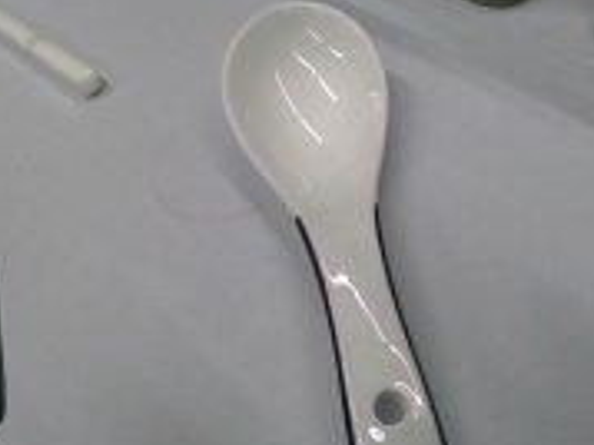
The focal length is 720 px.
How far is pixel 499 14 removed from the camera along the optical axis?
8.63 inches

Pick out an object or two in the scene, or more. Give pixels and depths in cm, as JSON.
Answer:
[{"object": "white spoon", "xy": [340, 214], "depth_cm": 17.3}]

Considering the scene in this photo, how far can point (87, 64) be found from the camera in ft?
0.760

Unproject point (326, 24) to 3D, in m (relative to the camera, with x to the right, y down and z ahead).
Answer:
(0.008, -0.054, 0.199)

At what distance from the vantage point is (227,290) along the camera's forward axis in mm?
166

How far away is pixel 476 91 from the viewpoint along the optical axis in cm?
19.9

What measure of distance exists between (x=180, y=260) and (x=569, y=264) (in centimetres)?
8.8

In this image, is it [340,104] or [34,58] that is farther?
[34,58]

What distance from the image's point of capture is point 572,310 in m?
0.152

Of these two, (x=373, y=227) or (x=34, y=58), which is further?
(x=34, y=58)

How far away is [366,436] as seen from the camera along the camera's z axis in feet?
0.450

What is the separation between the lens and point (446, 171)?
0.595 feet

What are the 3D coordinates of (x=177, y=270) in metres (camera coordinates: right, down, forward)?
(-0.029, 0.012, 0.172)

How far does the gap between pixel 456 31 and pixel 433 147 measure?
0.049 m

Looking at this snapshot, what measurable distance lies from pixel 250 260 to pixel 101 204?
4.7cm

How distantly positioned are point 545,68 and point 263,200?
8.7cm

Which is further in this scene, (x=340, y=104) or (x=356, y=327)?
(x=340, y=104)

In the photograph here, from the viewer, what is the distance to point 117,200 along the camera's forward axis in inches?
7.46
